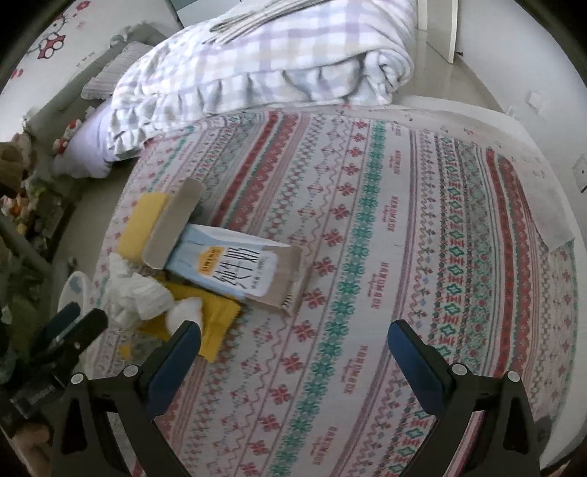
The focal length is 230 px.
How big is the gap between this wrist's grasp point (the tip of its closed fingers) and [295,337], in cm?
5.2

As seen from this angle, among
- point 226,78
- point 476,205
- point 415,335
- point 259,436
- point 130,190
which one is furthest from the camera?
point 130,190

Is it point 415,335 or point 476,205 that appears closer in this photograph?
point 415,335

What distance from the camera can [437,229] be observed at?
7.10 inches

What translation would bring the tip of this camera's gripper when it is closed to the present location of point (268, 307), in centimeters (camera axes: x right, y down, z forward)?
(-2.4, 0.5, 5.8)

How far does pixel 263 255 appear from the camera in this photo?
6.53 inches

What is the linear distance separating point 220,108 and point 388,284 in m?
0.30

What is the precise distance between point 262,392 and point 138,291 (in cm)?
13.0

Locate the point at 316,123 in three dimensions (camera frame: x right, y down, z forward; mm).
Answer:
(28, -179, 264)

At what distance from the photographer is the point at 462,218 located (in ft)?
0.58

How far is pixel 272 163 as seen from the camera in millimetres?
251

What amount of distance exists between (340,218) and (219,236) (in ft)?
0.36

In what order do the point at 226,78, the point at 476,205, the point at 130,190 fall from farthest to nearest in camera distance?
the point at 130,190
the point at 226,78
the point at 476,205

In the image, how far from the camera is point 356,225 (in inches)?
7.85

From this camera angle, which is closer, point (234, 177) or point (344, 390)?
point (344, 390)

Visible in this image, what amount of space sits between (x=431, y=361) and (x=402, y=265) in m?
0.12

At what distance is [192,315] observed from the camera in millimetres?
169

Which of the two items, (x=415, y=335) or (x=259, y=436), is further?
(x=259, y=436)

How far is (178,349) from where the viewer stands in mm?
82

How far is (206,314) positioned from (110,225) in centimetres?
27.6

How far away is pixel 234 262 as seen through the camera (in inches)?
6.67

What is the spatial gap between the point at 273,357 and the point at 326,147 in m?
0.23

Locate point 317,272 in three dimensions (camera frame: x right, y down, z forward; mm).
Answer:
(19, 12, 191)

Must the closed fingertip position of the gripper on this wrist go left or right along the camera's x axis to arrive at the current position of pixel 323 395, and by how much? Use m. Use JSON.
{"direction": "right", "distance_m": 0.021}

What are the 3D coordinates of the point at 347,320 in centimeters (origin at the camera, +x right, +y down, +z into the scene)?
(4.2, 4.9, 17.0)

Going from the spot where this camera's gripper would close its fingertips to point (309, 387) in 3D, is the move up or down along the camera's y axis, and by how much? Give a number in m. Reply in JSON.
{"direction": "down", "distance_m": 0.064}

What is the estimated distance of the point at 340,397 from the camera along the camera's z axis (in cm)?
14.8
